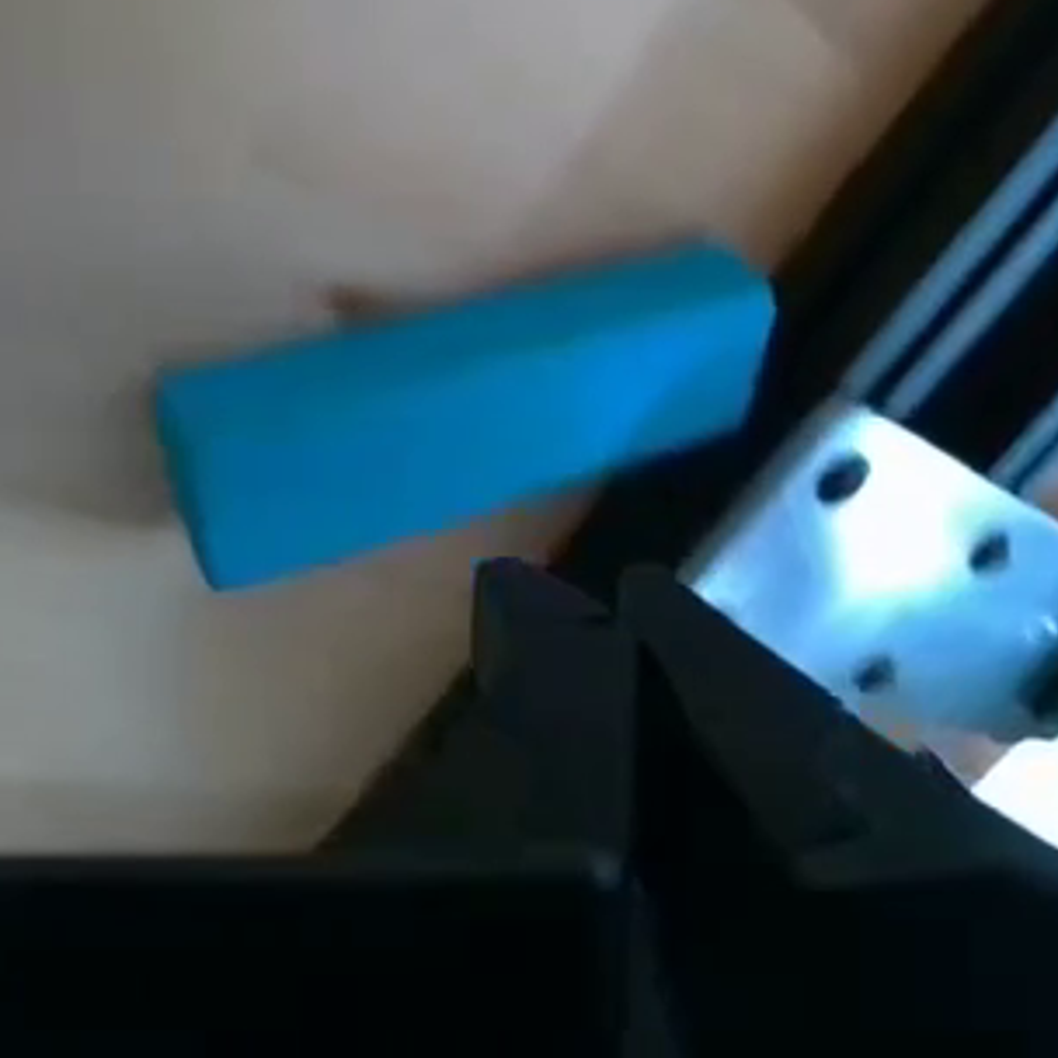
If you measured the blue block at (360, 436) with a tape, what would you get along its longest side? Tell me briefly. -> Approximately 7.6 cm.
Give your best guess for how wide the blue block at (360, 436) is. Tell me briefly. -> roughly 2.5 cm
From the camera, how far is the blue block at (360, 436)? Tell me briefly. -> The camera is 12.7 cm from the blue block at (360, 436).
